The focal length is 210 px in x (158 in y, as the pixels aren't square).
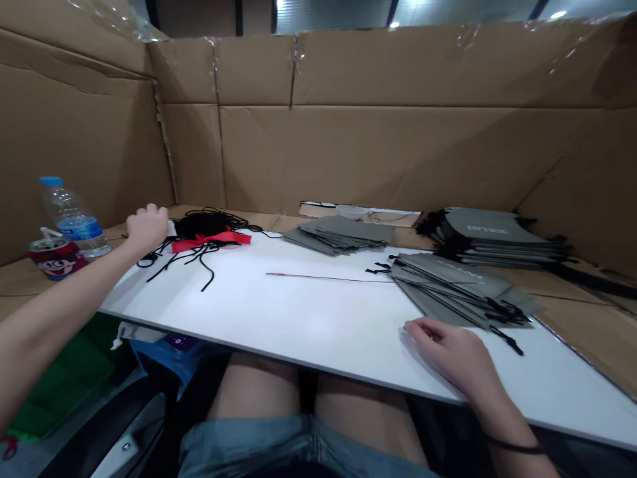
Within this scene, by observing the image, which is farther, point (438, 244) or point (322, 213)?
point (322, 213)

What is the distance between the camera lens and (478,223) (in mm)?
693

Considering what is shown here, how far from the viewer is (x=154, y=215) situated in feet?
1.191

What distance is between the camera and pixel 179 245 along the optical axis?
1.541 feet

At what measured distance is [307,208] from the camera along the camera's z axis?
0.801 metres

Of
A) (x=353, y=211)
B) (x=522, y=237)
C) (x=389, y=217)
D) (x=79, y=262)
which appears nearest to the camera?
(x=79, y=262)

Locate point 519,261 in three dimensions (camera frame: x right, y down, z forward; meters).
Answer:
(0.466, 0.071, 0.617)

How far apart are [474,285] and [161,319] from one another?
55.9cm

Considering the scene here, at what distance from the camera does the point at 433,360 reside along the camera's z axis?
0.977 ft

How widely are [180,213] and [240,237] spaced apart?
0.348 meters

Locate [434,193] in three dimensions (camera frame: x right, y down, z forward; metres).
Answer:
(0.349, -0.187, 0.747)

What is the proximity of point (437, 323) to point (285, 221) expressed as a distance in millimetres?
543

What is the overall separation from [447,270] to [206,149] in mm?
815

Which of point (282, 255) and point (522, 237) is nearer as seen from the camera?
point (282, 255)

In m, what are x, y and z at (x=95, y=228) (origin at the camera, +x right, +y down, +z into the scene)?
(-0.477, -0.030, 0.361)

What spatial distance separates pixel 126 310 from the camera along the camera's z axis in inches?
11.16

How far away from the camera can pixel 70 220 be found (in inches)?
13.04

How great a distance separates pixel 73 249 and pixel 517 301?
85.2 centimetres

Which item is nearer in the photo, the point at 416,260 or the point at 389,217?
the point at 416,260

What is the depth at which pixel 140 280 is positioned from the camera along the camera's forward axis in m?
0.351

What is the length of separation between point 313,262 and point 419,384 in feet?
0.997

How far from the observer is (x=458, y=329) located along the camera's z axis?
0.307m

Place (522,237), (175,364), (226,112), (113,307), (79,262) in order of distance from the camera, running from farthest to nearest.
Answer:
1. (522,237)
2. (226,112)
3. (175,364)
4. (79,262)
5. (113,307)
